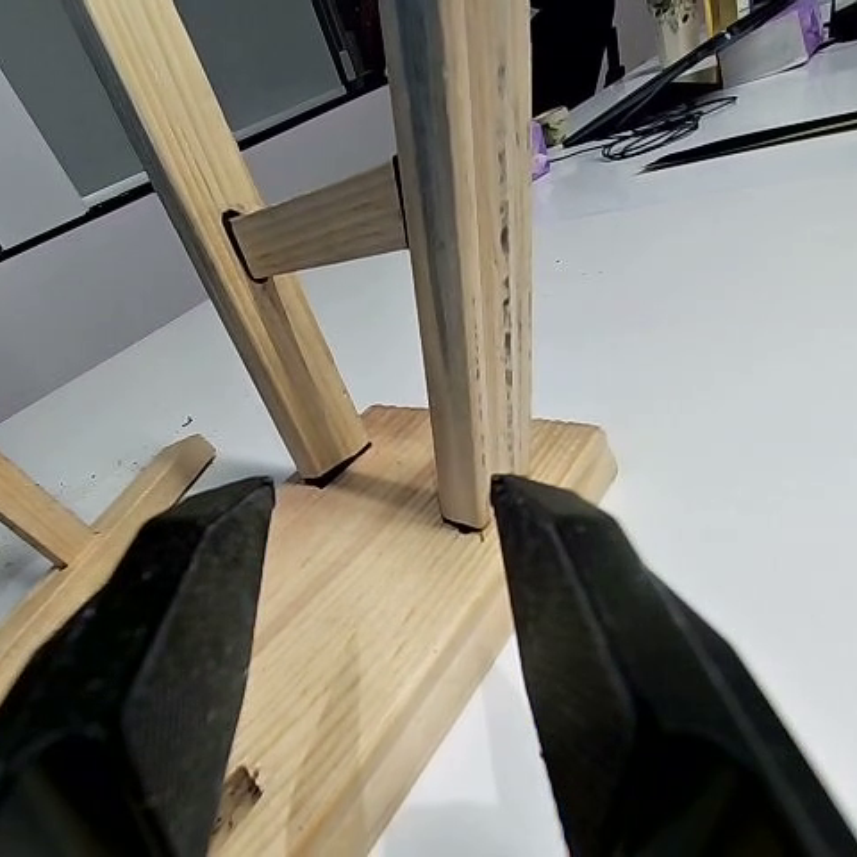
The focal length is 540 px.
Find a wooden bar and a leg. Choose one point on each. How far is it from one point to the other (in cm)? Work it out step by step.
Wooden bar: at (345, 222), depth ≈ 17.5 cm
Leg: at (456, 52), depth ≈ 11.5 cm
Offset across the image ≈ 3.1 cm
Depth offset = 17.5 - 11.5 = 6.0 cm
Total distance = √(offset across the image² + depth offset²) = √(3.1² + 6.0²) = 6.8 cm
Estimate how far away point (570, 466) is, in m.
0.198
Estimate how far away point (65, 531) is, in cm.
28.5
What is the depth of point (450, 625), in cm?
16.2
